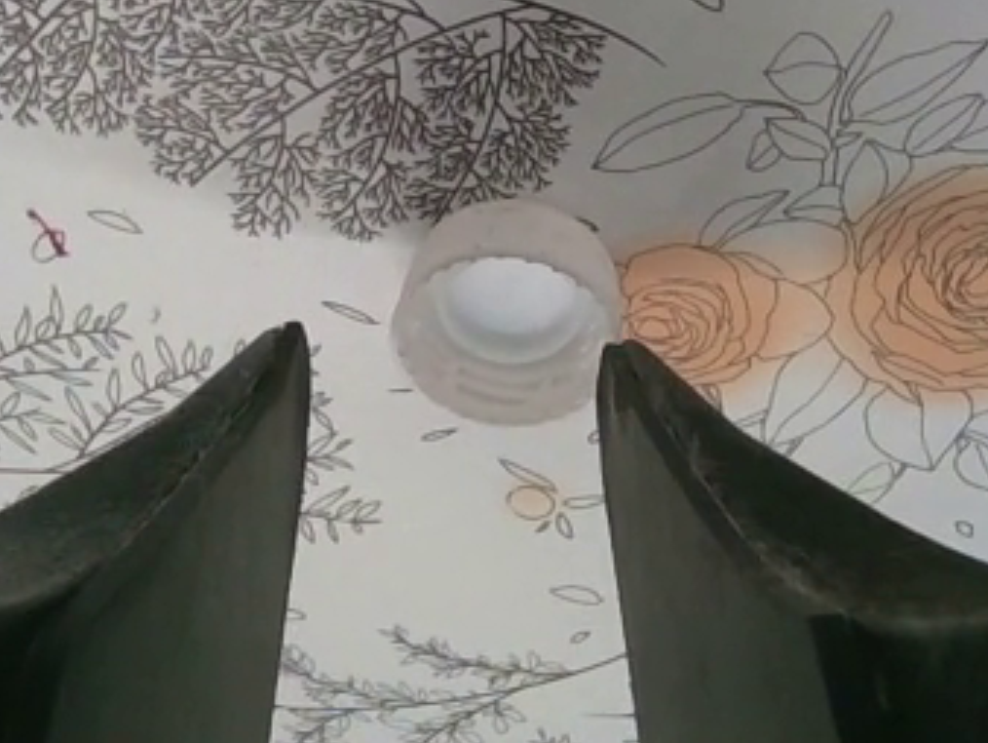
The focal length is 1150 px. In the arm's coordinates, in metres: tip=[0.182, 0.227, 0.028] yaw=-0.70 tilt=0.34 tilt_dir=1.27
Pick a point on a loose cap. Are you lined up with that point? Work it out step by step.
Loose cap: at (510, 311)
Where the gripper would land: (459, 325)
Gap right in the image: about 0.007 m
Gap up in the image: about 0.002 m
Image right, in the arm's axes = (cos(yaw), sin(yaw)) = (cos(-0.70), sin(-0.70)) = (0.765, -0.644)
Image up, in the arm's axes = (-sin(yaw), cos(yaw)) = (0.644, 0.765)
Move = gap right * image right + gap up * image up = 0.007 * (0.765, -0.644) + 0.002 * (0.644, 0.765) = (0.007, -0.003) m
Goal = tip + move = (0.182, 0.227) + (0.007, -0.003) = (0.189, 0.224) m
Length of the move = sqrt(0.007^2 + (-0.003)^2) = 0.008 m
Lined up (within 0.02 m)? 0.008 < 0.02, so yes
